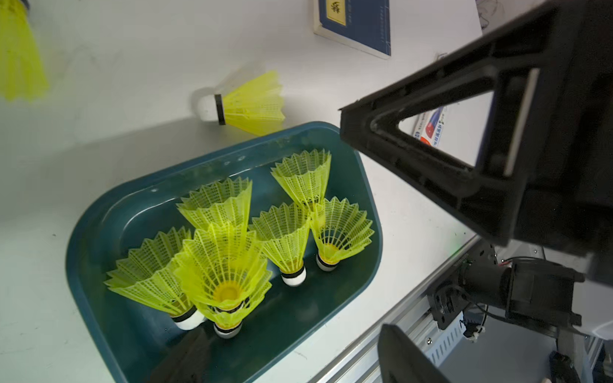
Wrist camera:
Identify whichever of the point at <248, 254> and the point at <580, 16> lies farther from the camera. Reply in plain English. That would be the point at <248, 254>.
Please tell me the depth of the point at <279, 255> as seen from the camera. Reply in plain English. It's roughly 23 centimetres from the lens.
How far is the point at <181, 7> from where the picture was taken? Reply in plain English. Close to 24 centimetres.
